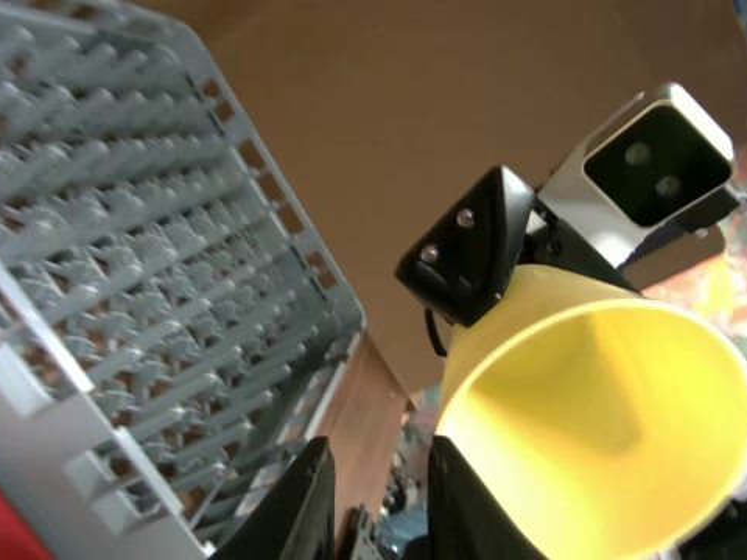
gripper lateral delta to the yellow cup: right by 4.9 cm
tool tip to the yellow cup along axis: 2.8 cm
Up or down in image to aim the fingers at the yellow cup: down
